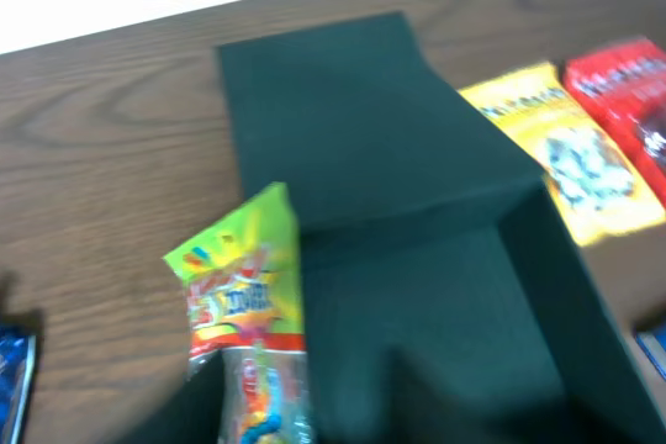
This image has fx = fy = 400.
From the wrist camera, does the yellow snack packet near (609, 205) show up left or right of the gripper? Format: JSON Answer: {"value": "right"}
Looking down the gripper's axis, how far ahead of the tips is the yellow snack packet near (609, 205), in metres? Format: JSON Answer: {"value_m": 0.219}
